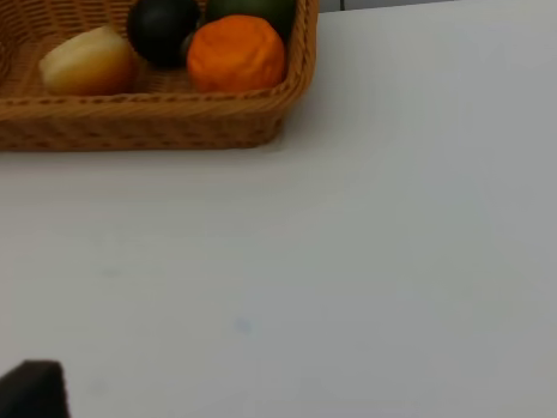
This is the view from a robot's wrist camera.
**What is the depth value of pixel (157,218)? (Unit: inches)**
19.7 in

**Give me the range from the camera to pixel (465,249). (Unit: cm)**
46.1 cm

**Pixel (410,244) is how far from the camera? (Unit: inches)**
18.4 in

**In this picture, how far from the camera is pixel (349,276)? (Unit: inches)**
17.9 in

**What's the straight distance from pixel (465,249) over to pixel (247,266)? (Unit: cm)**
14.0 cm

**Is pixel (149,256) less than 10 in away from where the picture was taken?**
no

